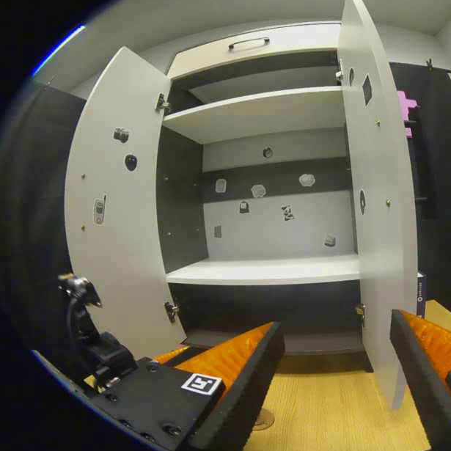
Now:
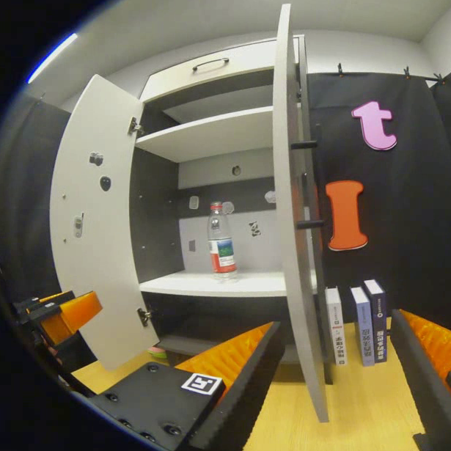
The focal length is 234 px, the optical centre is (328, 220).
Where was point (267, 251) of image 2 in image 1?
[301, 236]
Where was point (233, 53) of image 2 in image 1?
[272, 34]
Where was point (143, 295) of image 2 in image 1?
[170, 287]
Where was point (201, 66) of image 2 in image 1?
[238, 44]
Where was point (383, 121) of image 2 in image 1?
[409, 110]
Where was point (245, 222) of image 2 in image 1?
[277, 206]
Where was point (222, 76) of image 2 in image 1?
[262, 55]
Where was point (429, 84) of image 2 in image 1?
[450, 77]
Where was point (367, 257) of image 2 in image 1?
hidden
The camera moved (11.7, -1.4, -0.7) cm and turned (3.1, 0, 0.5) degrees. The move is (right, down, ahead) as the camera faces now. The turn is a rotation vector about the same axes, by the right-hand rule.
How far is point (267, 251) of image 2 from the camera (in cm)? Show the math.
Match in image 1: (301, 236)
Lens distortion: too large to triangulate
Estimated depth ≈ 78.5 cm
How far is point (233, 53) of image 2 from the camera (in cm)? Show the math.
Match in image 1: (272, 34)
Lens distortion: too large to triangulate
Estimated depth ≈ 47.7 cm
